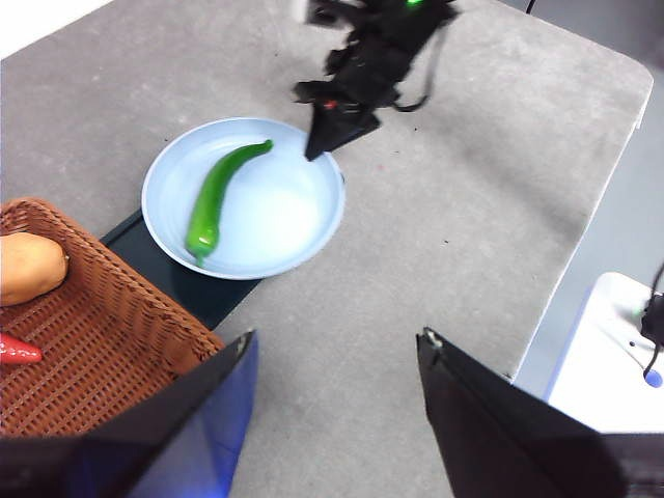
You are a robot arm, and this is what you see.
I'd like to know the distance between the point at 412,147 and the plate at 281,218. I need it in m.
Estimated: 0.213 metres.

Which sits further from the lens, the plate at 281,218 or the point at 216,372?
The plate at 281,218 is more distant.

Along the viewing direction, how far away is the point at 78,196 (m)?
0.544 metres, roughly.

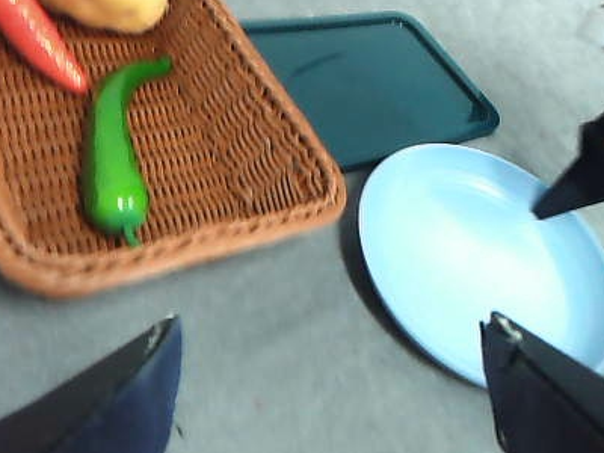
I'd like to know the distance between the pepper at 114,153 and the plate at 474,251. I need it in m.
Estimated: 0.269 metres.

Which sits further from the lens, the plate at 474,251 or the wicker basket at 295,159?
The plate is more distant.

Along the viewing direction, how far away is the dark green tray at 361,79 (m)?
0.582 metres, roughly.

